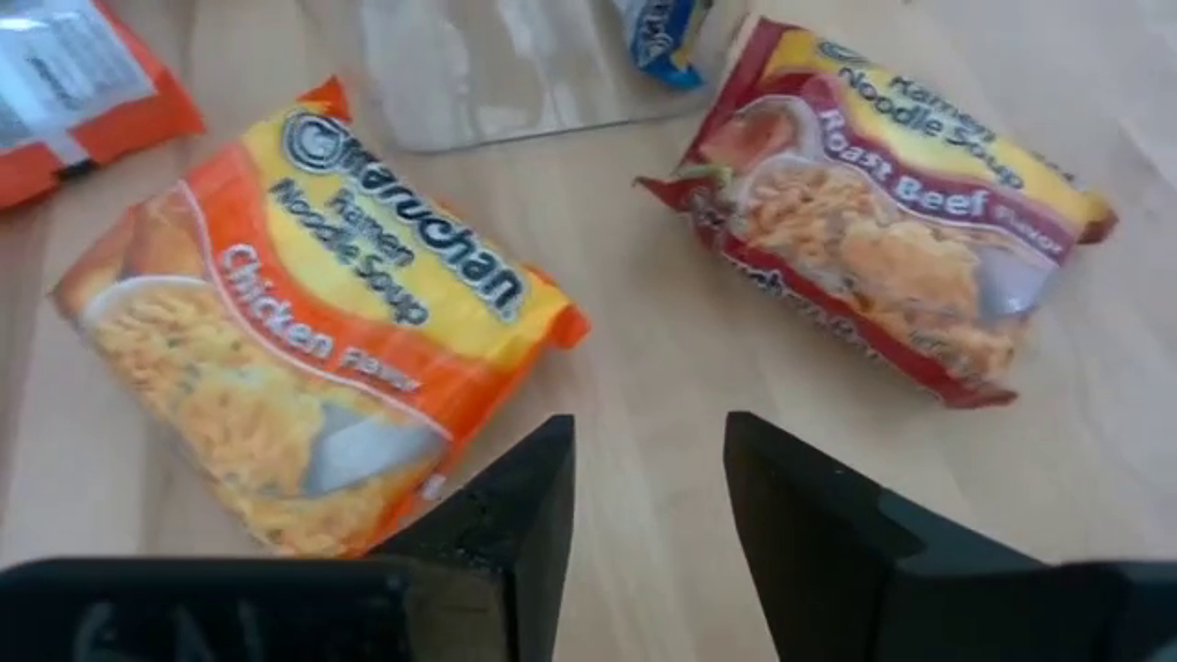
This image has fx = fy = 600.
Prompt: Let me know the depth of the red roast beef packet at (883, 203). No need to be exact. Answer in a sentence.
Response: From the lens, the red roast beef packet at (883, 203) is about 18 centimetres away.

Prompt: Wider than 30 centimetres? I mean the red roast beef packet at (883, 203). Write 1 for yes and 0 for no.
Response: 0

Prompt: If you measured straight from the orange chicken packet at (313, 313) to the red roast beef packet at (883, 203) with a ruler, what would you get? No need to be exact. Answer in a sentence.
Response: From the orange chicken packet at (313, 313) to the red roast beef packet at (883, 203) it is 17 centimetres.

